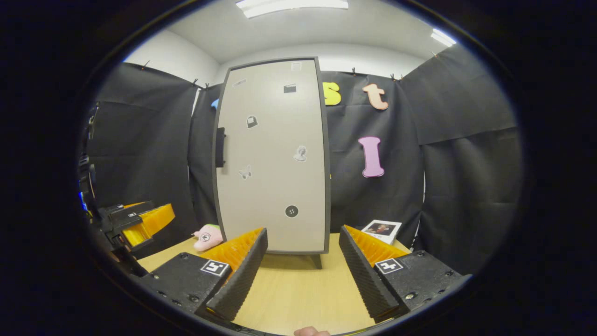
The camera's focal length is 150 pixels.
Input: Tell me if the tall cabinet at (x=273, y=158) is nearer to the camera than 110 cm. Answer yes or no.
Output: Yes.
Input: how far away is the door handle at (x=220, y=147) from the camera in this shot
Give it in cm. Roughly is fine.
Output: Approx. 46 cm.
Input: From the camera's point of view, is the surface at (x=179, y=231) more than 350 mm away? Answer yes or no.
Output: Yes.
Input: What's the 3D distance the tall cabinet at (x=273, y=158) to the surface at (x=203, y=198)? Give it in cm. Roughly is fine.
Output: Approx. 93 cm.
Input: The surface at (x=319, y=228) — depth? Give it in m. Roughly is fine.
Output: Approx. 0.45 m.
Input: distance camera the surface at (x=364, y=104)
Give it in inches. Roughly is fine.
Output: Approx. 33 in.
